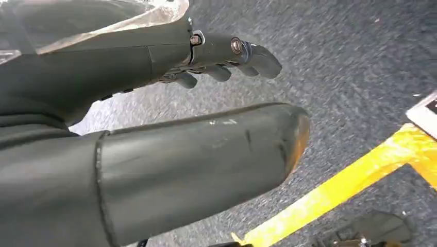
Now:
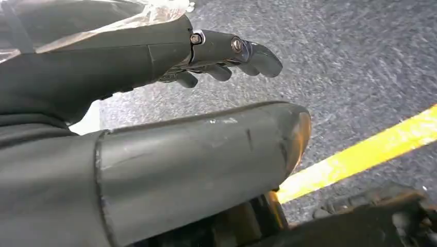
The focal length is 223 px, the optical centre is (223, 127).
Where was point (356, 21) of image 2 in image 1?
[315, 62]
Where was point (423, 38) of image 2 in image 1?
[373, 74]
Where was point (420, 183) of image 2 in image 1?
[399, 208]
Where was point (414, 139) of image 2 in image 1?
[384, 166]
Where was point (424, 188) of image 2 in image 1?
[404, 213]
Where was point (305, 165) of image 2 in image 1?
[290, 202]
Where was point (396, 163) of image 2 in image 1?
[374, 190]
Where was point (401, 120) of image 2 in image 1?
[370, 148]
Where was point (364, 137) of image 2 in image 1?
[340, 168]
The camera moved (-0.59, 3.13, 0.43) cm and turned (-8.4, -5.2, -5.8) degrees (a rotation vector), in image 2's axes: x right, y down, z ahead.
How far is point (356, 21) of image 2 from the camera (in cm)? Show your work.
In image 1: (315, 62)
Lens distortion: small
Without the rotation = (315, 62) rotated by (8.4, 5.2, 5.8) degrees = (354, 33)
Disparity in y = 33 - 21 = 12 px
Pixels from centre = 33 - 127 = -94 px
Depth = (focal length · move down - pixels from centre · move ahead) / disparity = (223 · 3.13 - (-94) · 0.43) / 12 = (697.99 - (-40.42)) / 12 = 738.41 / 12 = 61.5 cm
